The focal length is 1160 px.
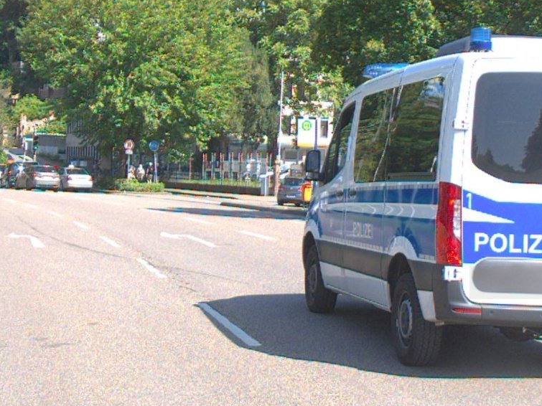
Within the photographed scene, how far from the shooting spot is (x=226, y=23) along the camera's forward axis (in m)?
76.9

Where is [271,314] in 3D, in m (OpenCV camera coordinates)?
(0.01, 1.08, 11.85)

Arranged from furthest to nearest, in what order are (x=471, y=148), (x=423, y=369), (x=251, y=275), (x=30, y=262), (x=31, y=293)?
(x=30, y=262) → (x=251, y=275) → (x=31, y=293) → (x=423, y=369) → (x=471, y=148)

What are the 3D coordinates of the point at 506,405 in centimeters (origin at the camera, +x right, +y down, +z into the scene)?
(157, 129, 789)

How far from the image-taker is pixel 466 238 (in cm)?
808

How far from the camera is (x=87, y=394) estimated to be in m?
7.63

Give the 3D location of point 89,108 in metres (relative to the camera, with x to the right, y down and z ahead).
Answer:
(-11.08, -5.47, 69.99)

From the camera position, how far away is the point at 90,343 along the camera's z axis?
9.87 meters

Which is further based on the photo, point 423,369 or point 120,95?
point 120,95

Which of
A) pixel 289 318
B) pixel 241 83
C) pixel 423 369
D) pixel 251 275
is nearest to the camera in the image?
pixel 423 369

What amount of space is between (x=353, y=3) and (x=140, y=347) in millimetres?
25107

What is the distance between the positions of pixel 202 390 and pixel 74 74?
6416 centimetres

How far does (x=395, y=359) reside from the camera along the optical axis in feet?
30.4

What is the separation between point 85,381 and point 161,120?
63.9 metres

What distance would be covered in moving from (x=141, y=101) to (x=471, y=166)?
60.2m

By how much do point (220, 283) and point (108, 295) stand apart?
1.86 metres

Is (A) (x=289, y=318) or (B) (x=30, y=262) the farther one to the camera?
(B) (x=30, y=262)

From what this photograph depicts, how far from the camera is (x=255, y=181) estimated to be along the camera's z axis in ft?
251

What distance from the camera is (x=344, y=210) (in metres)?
11.2

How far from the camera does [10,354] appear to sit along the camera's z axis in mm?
9203

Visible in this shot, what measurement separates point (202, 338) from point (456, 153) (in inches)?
124

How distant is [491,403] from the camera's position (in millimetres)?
7661

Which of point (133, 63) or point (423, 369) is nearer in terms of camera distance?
point (423, 369)
